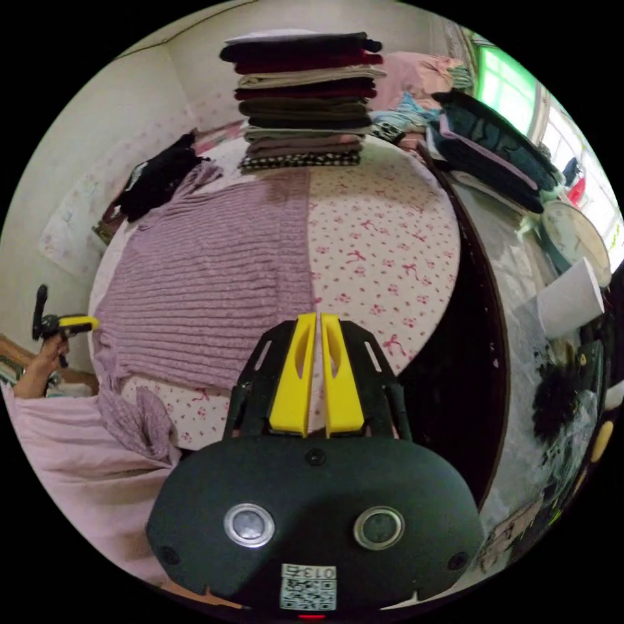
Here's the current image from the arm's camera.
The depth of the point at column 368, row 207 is 0.324 m.
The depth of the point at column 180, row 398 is 0.224 m.
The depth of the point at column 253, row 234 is 0.315 m.
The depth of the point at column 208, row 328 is 0.257 m.
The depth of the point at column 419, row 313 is 0.237 m.
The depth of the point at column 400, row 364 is 0.217 m.
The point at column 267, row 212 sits 0.336 m from the camera.
